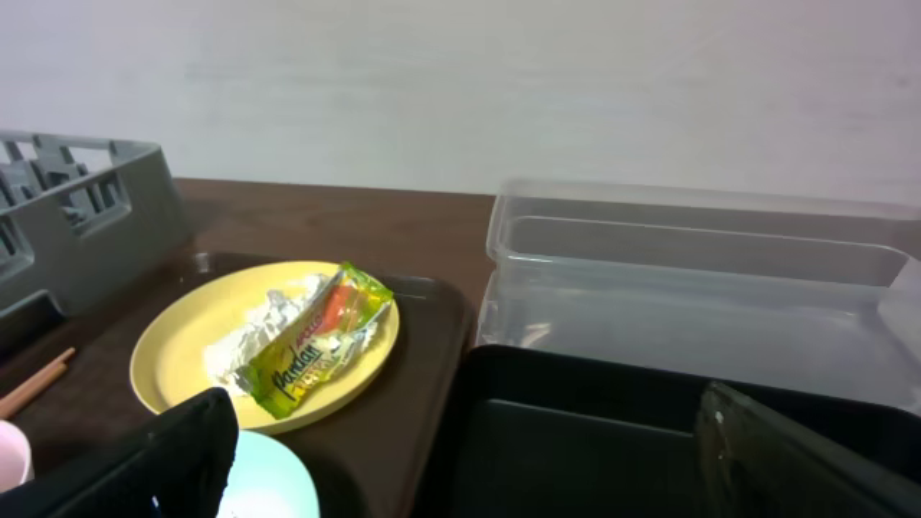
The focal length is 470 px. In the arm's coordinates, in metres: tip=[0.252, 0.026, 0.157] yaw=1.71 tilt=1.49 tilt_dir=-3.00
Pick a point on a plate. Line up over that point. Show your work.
Plate: at (180, 361)
Going straight down, the gripper lands: below the image
Offset right in the image ≈ -0.204 m
Offset up in the image ≈ 0.188 m
Image right, in the arm's axes = (cos(yaw), sin(yaw)) = (cos(1.71), sin(1.71)) = (-0.139, 0.990)
Image up, in the arm's axes = (-sin(yaw), cos(yaw)) = (-0.990, -0.139)
Move = offset right × image right + offset up × image up = -0.204 × (-0.139, 0.990) + 0.188 × (-0.990, -0.139) = (-0.158, -0.228) m
Target = tip + move = (0.252, 0.026) + (-0.158, -0.228) = (0.094, -0.202) m
Length of the move = √((-0.158)² + (-0.228)²) = 0.277 m
Lined up before moving (within 0.02 m)? 0.277 ≥ 0.02, so no
